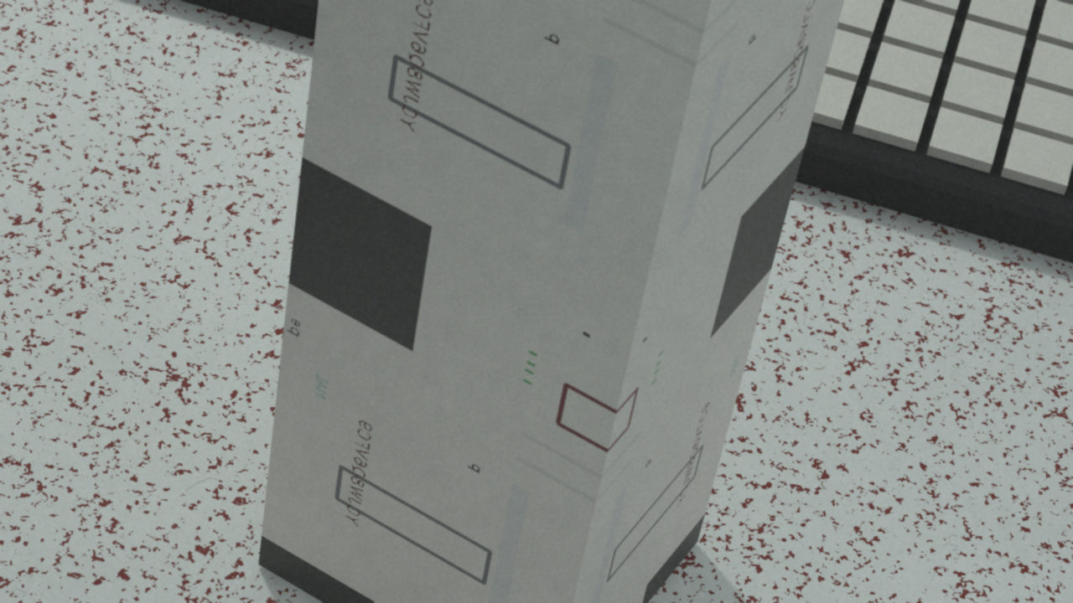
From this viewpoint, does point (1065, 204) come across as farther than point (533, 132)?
Yes

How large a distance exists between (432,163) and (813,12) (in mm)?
72

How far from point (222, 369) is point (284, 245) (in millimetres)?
44

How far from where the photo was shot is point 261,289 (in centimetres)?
66.3

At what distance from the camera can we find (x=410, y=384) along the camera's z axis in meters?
0.54

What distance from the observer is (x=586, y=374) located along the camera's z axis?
1.689 feet

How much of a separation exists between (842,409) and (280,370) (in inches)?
6.17

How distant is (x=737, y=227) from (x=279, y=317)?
0.529 feet

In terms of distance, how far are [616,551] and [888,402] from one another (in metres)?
0.12

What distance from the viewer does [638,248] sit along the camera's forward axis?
19.27 inches

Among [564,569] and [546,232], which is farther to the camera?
[564,569]

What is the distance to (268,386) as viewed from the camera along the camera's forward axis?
64.2 centimetres

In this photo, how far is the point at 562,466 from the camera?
0.53m

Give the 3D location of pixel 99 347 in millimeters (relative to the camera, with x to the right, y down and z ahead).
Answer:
(-98, 10, 643)

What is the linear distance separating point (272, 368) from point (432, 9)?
179mm

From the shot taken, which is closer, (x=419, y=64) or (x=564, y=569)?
(x=419, y=64)

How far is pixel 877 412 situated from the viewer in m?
0.66

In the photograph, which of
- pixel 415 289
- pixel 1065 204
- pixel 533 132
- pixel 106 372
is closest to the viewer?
pixel 533 132

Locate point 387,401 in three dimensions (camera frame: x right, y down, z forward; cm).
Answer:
(-2.9, 1.9, 55.0)

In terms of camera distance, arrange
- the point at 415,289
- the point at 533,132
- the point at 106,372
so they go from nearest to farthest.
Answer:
the point at 533,132, the point at 415,289, the point at 106,372

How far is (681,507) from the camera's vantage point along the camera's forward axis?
59.6 centimetres

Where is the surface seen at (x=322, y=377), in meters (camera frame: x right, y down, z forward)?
(-0.042, 0.015, 0.556)

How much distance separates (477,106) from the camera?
0.49 m
